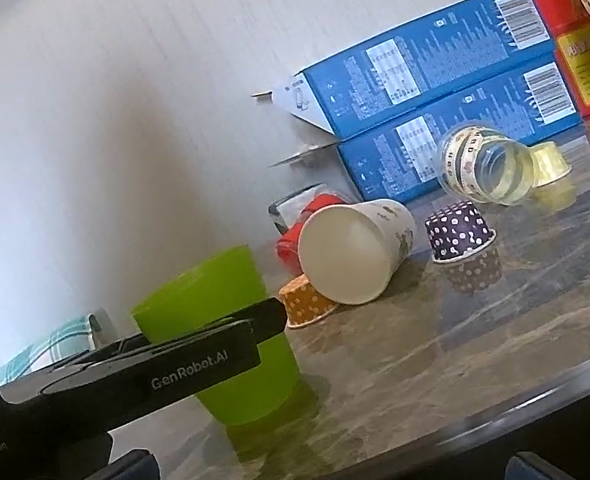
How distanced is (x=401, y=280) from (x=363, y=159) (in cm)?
31.6

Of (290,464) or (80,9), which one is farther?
(80,9)

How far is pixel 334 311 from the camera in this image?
0.391 m

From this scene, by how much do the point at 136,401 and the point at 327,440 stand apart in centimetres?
8.6

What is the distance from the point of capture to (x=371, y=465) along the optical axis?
18.2 centimetres

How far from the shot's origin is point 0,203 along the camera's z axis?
39.11 inches

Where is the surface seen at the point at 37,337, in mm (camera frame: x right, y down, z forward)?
(-542, 185, 1037)

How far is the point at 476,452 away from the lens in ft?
0.524

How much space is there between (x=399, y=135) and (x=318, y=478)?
52.8 cm

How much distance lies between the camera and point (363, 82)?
0.646m

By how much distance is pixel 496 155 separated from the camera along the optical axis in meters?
0.411

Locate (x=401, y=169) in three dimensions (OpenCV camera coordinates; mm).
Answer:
(130, -89, 668)

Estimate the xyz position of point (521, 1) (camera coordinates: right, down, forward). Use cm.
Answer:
(27.7, -31.6, 60.6)

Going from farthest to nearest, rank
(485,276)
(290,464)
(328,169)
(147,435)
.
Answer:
(328,169)
(147,435)
(485,276)
(290,464)

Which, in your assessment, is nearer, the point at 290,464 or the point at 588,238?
the point at 290,464

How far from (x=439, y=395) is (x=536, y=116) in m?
0.538

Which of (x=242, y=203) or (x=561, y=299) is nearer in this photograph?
(x=561, y=299)

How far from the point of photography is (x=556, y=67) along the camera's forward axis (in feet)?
2.023

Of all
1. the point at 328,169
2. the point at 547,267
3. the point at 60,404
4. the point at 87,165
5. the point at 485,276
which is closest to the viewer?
the point at 60,404

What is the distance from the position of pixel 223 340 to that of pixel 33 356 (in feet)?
2.996

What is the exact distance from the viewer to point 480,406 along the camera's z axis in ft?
0.606

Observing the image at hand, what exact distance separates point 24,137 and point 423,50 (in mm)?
760

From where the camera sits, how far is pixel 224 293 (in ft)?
0.887
